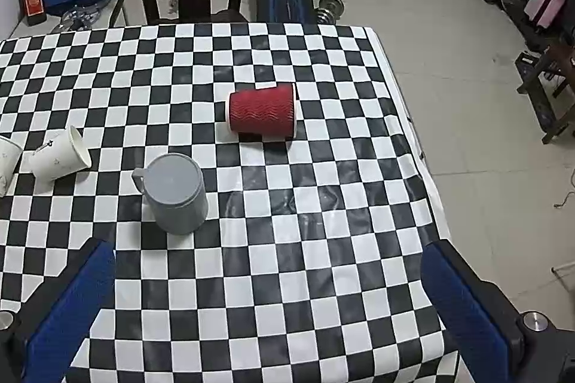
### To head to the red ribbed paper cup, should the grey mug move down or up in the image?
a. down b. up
b

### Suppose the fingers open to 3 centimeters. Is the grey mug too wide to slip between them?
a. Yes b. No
a

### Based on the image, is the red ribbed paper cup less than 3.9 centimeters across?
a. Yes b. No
b

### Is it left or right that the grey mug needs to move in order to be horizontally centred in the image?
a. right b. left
a

